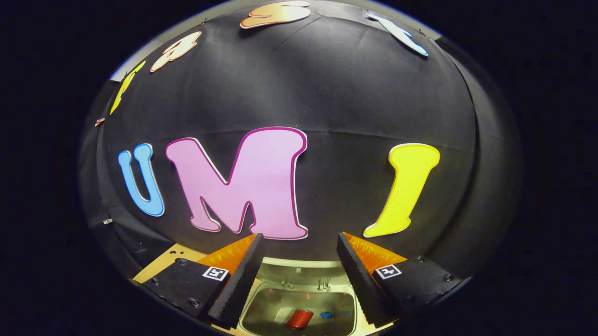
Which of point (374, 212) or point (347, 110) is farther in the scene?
point (374, 212)

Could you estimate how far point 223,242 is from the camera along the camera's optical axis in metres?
0.391

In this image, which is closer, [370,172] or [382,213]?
[370,172]

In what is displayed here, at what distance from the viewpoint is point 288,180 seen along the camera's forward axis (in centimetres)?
29.5

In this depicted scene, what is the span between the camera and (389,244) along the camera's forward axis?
1.232 feet

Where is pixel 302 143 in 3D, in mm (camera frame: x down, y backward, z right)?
(-58, -268, 4)

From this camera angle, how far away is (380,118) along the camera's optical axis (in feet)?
0.796

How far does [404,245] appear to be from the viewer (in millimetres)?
381

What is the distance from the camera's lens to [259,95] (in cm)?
23.9

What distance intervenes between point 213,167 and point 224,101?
0.159m

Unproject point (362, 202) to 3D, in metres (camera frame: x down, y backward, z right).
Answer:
(0.078, -0.310, 0.141)

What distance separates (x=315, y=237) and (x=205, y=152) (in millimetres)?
350

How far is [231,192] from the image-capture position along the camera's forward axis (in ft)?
1.013

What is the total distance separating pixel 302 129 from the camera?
0.260 meters

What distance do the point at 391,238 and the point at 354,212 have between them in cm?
20.7

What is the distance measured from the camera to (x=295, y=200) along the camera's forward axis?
0.312m

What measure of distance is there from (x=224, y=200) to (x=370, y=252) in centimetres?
32.2

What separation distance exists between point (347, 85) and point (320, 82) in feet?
0.170

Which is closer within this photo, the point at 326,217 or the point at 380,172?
the point at 380,172

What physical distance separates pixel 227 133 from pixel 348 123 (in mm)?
232

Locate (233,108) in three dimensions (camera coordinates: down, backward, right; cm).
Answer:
(-13.9, -24.8, -12.9)
